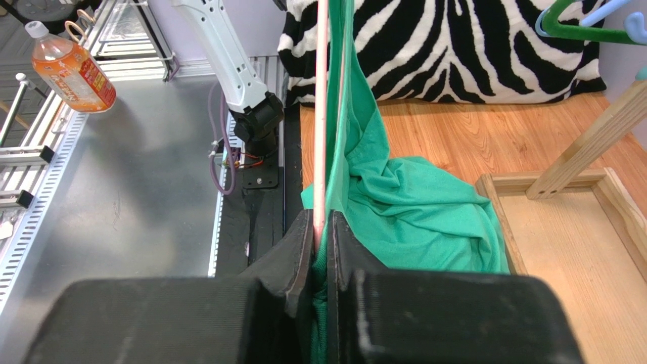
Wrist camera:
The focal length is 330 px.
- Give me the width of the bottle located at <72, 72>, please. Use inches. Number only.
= 4.2
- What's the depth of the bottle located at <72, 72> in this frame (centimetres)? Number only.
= 66.7
